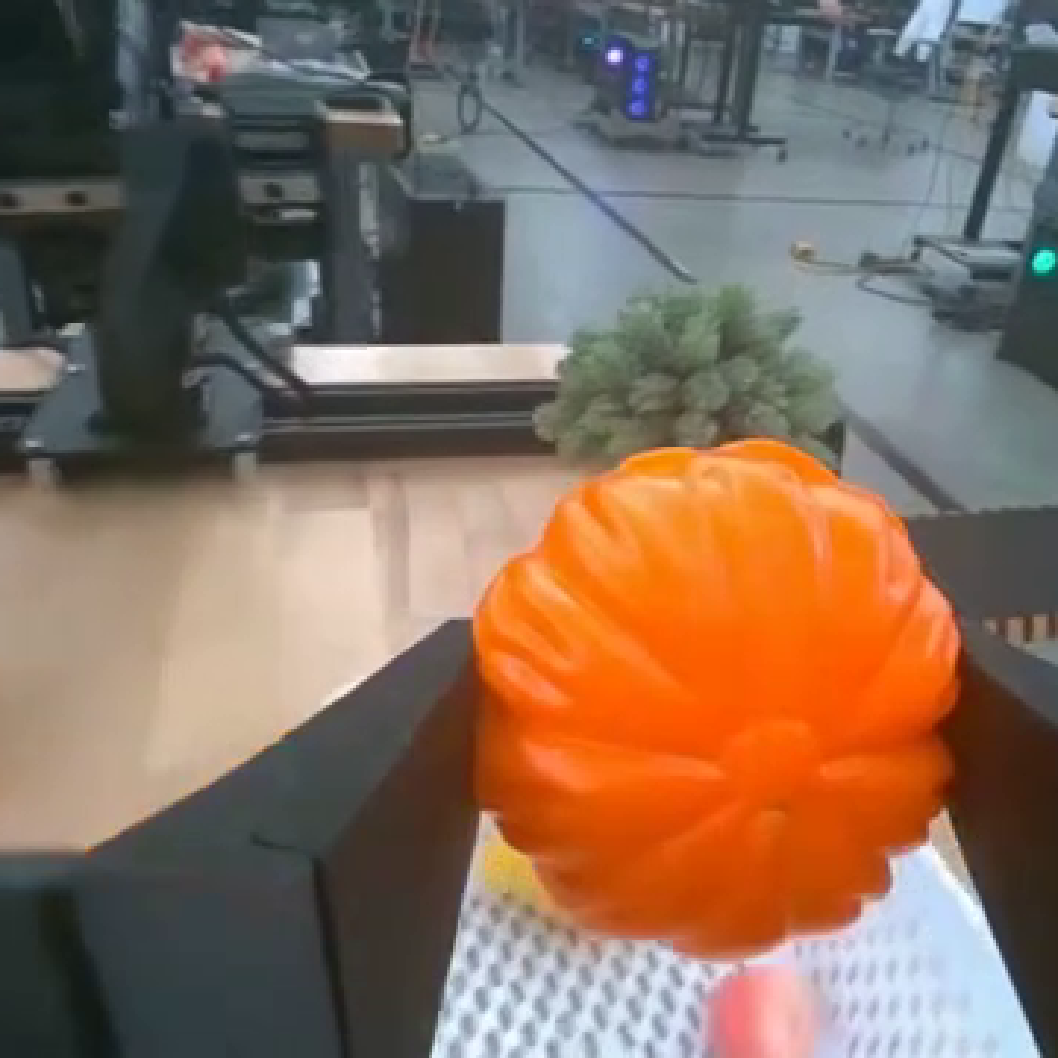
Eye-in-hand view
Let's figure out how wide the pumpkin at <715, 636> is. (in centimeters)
Roughly 4.5 cm.
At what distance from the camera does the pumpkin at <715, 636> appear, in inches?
Looks like 3.5 in.
